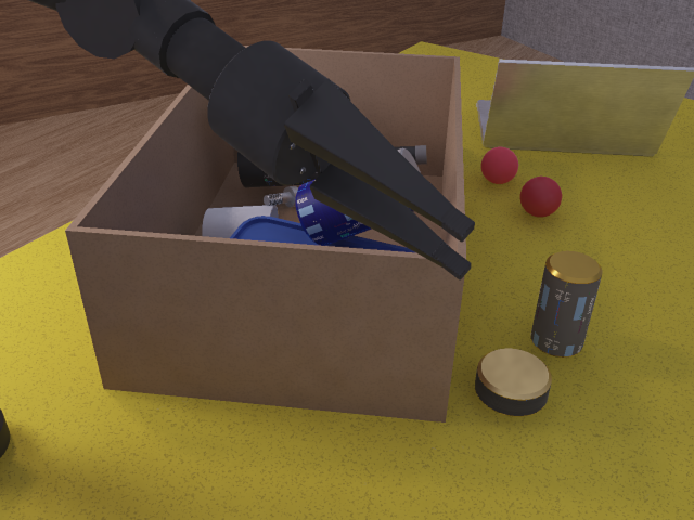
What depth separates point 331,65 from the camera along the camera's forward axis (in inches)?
47.35

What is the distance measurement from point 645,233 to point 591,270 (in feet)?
1.181

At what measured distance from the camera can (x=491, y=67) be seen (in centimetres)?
178.4

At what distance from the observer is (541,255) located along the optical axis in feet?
3.587

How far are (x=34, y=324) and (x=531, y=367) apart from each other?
0.635m

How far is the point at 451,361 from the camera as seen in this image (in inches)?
29.81

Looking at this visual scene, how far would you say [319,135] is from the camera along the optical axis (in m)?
0.415

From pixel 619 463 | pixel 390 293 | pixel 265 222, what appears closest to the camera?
pixel 390 293

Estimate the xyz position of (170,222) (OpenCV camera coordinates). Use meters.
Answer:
(-0.247, -0.052, 1.007)

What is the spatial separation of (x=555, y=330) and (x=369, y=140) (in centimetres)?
54.7

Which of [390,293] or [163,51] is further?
[390,293]

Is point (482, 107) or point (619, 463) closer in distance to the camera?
point (619, 463)

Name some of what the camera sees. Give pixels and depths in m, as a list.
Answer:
- ball [540, 196]: 1.143 m
- bolt [282, 197]: 1.047 m
- laptop [581, 106]: 1.294 m

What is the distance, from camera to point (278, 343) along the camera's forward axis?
772mm

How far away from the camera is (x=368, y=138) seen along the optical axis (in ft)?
1.358

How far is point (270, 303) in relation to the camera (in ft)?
2.436

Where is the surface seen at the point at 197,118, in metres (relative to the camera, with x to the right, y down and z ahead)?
(-0.227, -0.215, 1.091)

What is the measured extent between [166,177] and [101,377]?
0.948ft
